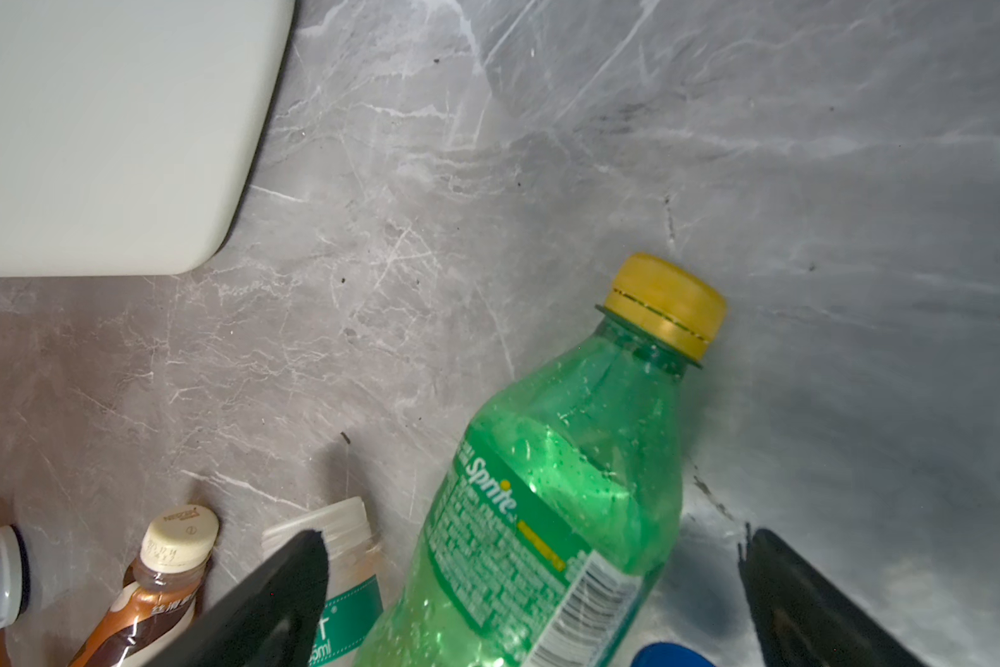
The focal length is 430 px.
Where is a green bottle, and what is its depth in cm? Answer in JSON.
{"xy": [550, 530], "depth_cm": 9.5}
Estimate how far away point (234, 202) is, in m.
0.23
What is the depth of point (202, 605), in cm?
26.4
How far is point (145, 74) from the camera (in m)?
0.17
